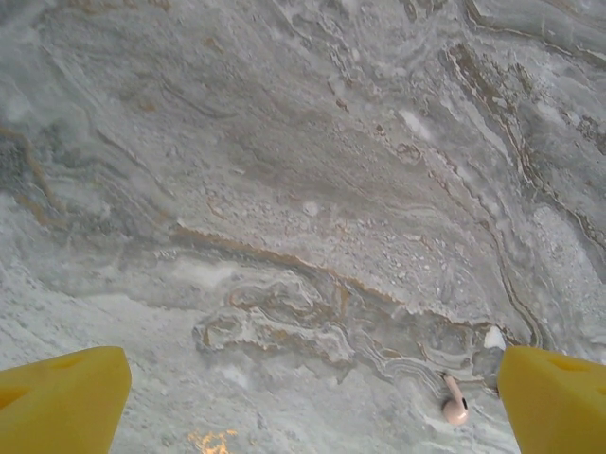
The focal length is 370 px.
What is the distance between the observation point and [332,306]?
249 mm

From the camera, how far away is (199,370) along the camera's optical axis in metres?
0.216

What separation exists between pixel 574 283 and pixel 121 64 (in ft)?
1.297

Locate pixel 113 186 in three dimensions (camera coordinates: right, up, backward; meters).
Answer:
(-0.113, 0.024, -0.214)

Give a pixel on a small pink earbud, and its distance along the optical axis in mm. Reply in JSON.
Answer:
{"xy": [454, 405], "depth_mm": 267}

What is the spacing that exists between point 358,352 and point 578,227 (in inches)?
9.76

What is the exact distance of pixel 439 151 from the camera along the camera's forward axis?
29.7cm

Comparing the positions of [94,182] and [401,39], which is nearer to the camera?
[94,182]

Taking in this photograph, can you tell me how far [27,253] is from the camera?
0.196 meters

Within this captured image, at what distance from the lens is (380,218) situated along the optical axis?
270mm

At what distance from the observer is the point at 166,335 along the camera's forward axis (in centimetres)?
21.2

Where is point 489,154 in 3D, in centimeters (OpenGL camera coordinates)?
(15.5, 6.2, -31.5)

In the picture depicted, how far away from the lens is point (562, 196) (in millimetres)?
338

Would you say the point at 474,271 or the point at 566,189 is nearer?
the point at 474,271

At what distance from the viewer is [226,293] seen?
0.227 meters

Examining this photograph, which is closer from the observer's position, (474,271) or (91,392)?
(91,392)

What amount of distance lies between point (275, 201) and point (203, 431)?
14.4 centimetres

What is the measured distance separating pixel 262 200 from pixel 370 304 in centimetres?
10.3
